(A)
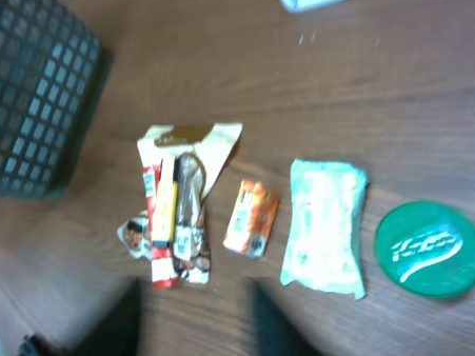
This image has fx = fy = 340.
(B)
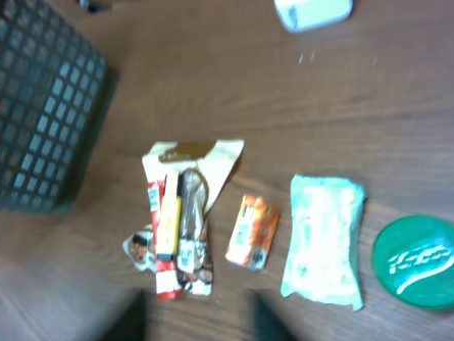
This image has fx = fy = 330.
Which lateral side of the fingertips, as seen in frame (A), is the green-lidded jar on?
right
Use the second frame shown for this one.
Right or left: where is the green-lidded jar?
right
